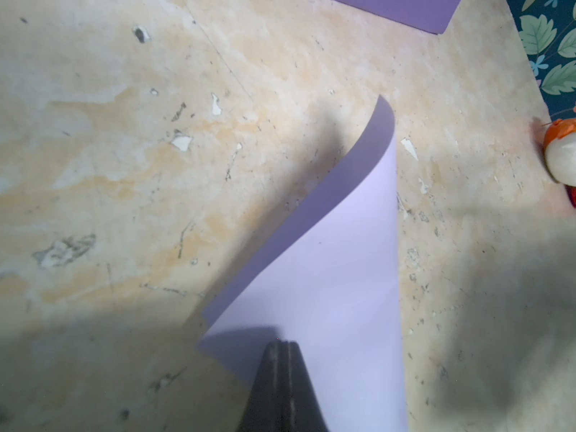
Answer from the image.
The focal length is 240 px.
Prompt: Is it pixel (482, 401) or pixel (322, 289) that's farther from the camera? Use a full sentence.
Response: From the camera's viewpoint, the farther of pixel (482, 401) and pixel (322, 289) is pixel (482, 401).

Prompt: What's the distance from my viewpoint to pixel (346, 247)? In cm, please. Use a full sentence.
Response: Along the camera's viewing axis, pixel (346, 247) is 11.0 centimetres out.

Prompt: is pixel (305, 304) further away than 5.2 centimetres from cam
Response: Yes

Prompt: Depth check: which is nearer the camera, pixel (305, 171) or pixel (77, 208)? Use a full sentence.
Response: Between pixel (77, 208) and pixel (305, 171), the nearer to the camera turns out to be pixel (77, 208).

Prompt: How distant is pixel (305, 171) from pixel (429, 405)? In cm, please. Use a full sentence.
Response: The 3D distance between pixel (429, 405) and pixel (305, 171) comes to 14.0 centimetres.

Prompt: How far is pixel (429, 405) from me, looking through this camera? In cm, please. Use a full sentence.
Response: The camera sees pixel (429, 405) at a depth of 13.5 centimetres.

